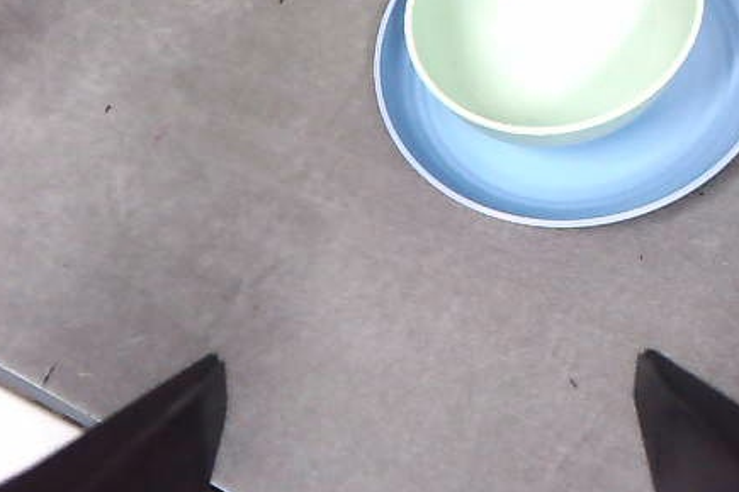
Q: Along the direction of approach, how far does the green bowl at (556,12) lie ahead of the tips? Use m.
A: 0.323 meters
Q: left or right of the gripper, the green bowl at (556,12)?
A: right
Q: What's the vertical misalignment between the gripper heading and the green bowl at (556,12), seen in the wrist cam? Use m.
A: up: 0.013 meters
